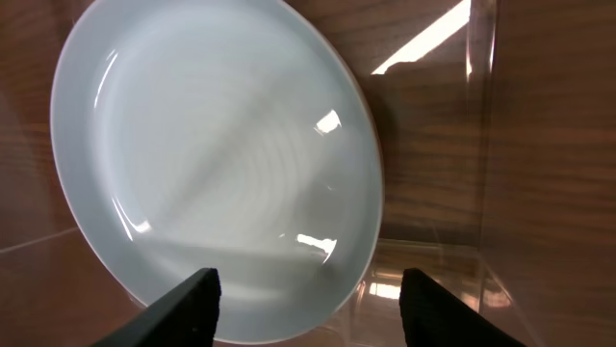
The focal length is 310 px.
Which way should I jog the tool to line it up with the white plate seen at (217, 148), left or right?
Left.
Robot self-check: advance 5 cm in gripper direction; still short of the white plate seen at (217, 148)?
Yes.
